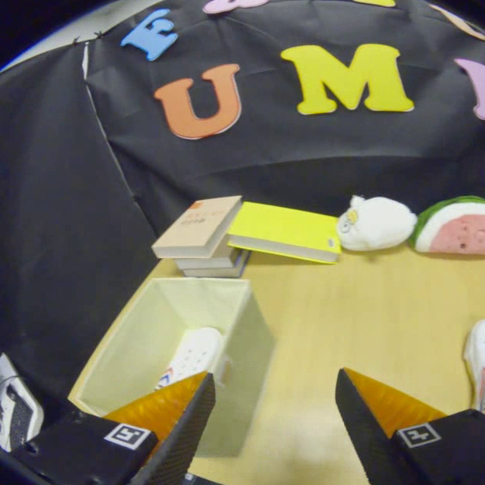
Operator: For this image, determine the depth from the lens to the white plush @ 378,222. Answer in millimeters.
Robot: I'd estimate 519 millimeters.
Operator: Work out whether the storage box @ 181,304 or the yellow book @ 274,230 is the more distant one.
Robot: The yellow book is farther.
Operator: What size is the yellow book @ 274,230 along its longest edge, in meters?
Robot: 0.254 meters.
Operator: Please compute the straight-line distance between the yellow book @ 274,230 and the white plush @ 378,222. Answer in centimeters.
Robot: Approximately 23.9 centimeters.
